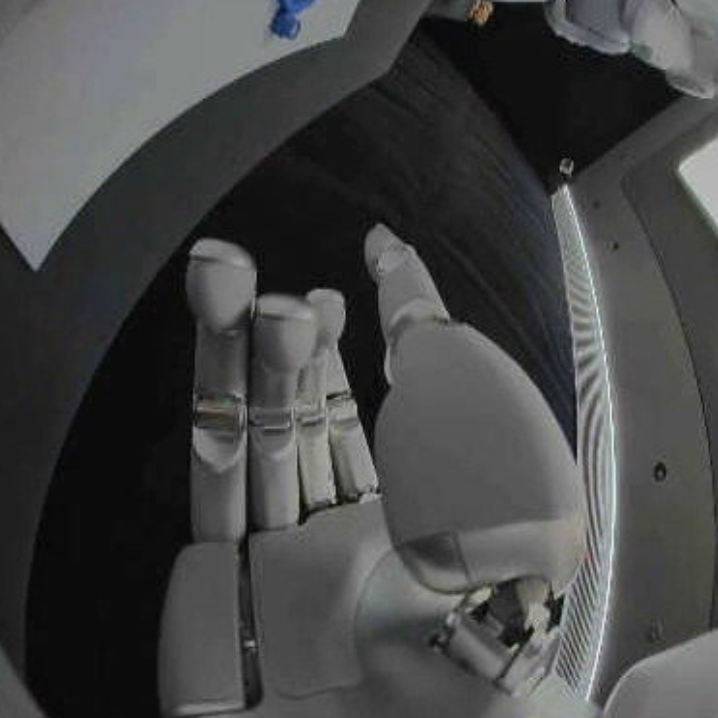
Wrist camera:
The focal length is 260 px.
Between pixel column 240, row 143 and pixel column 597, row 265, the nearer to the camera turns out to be pixel column 240, row 143.
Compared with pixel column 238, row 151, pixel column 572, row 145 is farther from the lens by 4.8ft.
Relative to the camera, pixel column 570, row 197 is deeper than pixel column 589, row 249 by 1.1ft.
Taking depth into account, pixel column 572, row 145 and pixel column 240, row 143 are 10.2ft apart.
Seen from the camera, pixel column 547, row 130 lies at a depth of 5.9ft.
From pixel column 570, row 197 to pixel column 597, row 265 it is 3.0ft.
